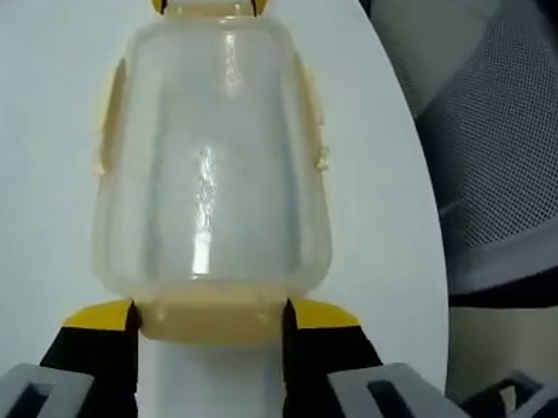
The distance between the lens and pixel (392, 155) is 0.257 m.
The distance between the lens and pixel (17, 327) is 0.167 m.
The distance between the lens and pixel (268, 63) is 0.207 m.
The distance between the lens and pixel (369, 86) is 0.280 m.
The distance between the lens and pixel (143, 222) is 0.177 m.
